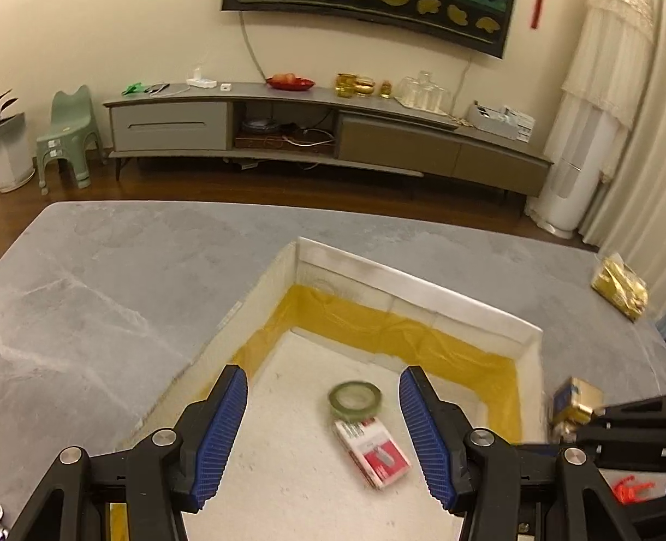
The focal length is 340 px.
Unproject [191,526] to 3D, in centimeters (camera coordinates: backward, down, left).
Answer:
(-18.5, 19.6, 10.8)

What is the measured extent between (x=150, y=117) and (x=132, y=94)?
0.200m

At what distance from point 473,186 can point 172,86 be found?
1793 millimetres

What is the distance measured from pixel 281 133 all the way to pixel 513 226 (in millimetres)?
1308

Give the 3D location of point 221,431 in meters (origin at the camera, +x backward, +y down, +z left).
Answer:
(-0.089, 0.048, 0.033)

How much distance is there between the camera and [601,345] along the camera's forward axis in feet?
1.340

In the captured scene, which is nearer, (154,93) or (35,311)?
(35,311)

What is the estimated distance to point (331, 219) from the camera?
1.780 feet

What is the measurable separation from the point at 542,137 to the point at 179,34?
220.7cm

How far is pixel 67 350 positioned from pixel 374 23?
5.798 ft

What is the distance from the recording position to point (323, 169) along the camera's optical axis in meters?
1.745

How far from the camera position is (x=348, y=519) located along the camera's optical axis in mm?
213

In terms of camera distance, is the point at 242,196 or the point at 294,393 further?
the point at 242,196

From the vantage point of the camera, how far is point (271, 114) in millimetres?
1612

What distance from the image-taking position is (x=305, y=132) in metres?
1.571

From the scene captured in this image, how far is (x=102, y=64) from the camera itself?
126.8 cm

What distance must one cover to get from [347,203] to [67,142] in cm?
147.6

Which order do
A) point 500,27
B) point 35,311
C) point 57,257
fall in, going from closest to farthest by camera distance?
point 35,311 < point 57,257 < point 500,27

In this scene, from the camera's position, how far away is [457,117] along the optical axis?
1680 mm

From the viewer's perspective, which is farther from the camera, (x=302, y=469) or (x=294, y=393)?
(x=294, y=393)

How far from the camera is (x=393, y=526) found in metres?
0.211

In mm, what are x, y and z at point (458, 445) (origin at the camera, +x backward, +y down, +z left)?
(-75, 46, -33)

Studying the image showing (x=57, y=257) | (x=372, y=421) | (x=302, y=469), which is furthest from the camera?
(x=57, y=257)
